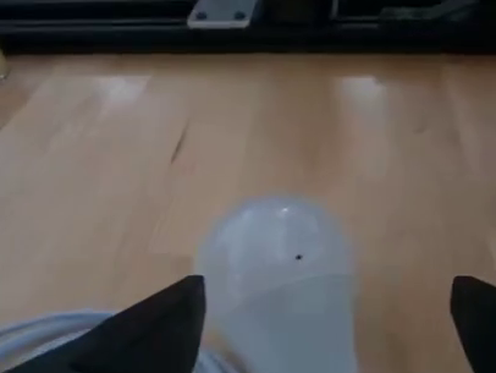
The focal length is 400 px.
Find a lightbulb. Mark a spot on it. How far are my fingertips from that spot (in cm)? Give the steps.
Where the fingertips would meet: pixel (328, 292), depth ~ 11.0 cm
Lightbulb: pixel (259, 322), depth ~ 13.9 cm
Forward = object depth - fingertip depth = 13.9 - 11.0 = 2.9 cm
Right of the fingertips ~ -2.1 cm
Down from the fingertips ~ 1.6 cm
Distance = sqrt(forward**2 + right**2 + down**2) = sqrt(2.9**2 + (-2.1)**2 + 1.6**2) = 3.9 cm
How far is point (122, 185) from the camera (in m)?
0.222
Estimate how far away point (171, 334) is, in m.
0.083
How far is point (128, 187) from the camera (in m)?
0.221
